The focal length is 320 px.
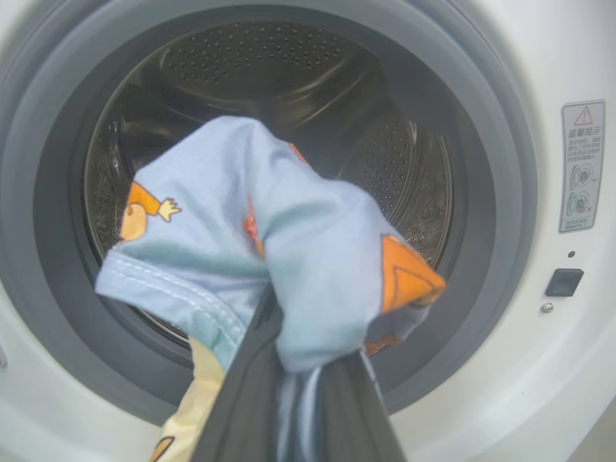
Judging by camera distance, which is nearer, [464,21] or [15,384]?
[464,21]

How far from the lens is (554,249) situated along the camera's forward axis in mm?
203

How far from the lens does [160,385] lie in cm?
24.7

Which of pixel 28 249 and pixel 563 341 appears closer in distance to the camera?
pixel 28 249

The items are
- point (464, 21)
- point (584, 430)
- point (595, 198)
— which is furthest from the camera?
point (584, 430)

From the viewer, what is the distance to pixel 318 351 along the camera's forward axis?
67mm

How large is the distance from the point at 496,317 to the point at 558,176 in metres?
0.102

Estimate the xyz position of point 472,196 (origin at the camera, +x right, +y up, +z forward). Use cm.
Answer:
(10.4, 2.2, 19.8)

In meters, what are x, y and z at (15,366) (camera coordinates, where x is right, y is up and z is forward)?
(-0.183, -0.085, 0.186)

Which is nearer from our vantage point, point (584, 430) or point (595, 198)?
point (595, 198)

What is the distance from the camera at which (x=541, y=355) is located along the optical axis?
0.790 feet

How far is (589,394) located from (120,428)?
1.192 ft

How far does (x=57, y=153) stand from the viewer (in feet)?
0.521

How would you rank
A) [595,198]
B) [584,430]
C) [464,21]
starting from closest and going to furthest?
[464,21] < [595,198] < [584,430]

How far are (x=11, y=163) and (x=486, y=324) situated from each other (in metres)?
0.292

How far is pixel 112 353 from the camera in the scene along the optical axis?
0.750ft

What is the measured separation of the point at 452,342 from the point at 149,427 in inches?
9.00

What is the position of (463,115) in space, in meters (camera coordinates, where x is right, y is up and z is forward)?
(0.080, 0.060, 0.160)

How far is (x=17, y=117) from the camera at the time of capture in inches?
5.09

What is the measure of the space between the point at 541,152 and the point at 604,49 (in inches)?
2.24

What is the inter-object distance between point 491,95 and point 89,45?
0.185 m

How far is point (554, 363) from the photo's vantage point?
239 millimetres

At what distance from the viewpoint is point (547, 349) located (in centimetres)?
23.9
